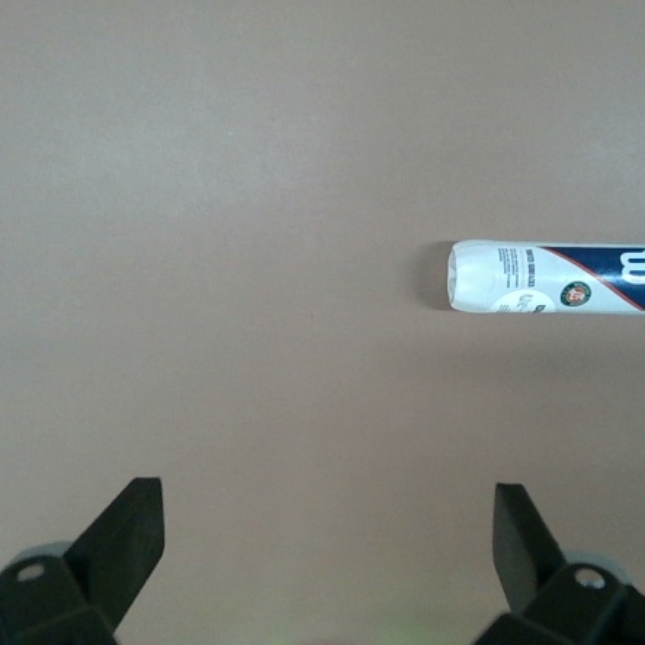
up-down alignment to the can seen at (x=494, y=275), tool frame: up: 2.2 inches
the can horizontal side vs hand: right
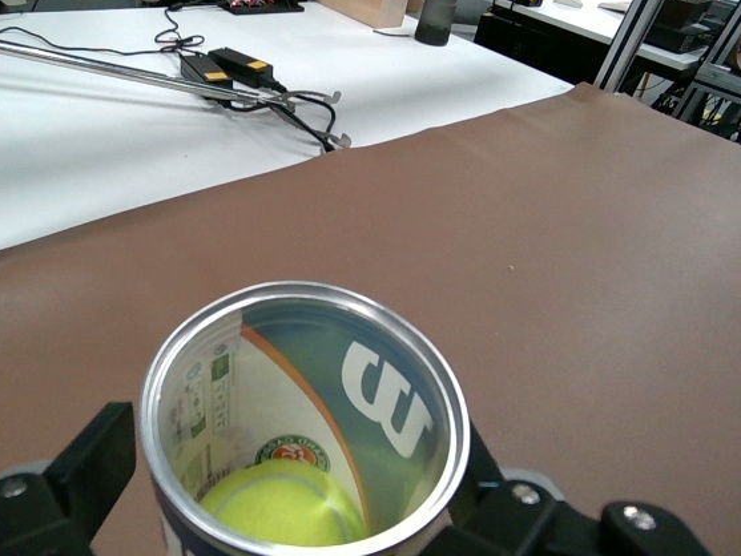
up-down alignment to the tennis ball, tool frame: down: 0.9 inches
